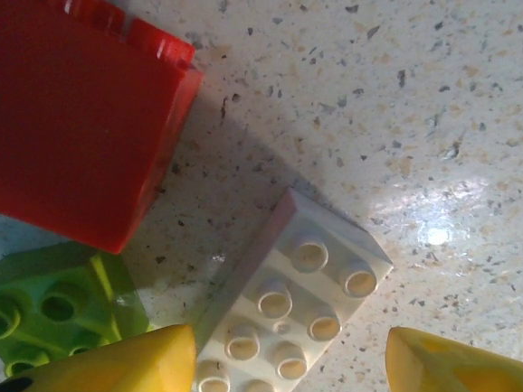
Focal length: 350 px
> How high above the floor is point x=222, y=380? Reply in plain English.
It's 0.023 metres up.
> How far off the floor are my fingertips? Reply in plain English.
The drop is 0.024 metres.
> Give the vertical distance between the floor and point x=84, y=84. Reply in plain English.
It's 0.031 metres up.
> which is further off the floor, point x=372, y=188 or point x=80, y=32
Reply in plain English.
Point x=80, y=32 is higher.
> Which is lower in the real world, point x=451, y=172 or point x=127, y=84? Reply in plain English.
Point x=451, y=172 is lower.
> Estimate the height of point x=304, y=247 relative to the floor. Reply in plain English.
It's 0.020 metres up.
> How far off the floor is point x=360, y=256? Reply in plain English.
It's 0.019 metres up.
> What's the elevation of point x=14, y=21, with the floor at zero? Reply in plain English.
It's 0.031 metres up.
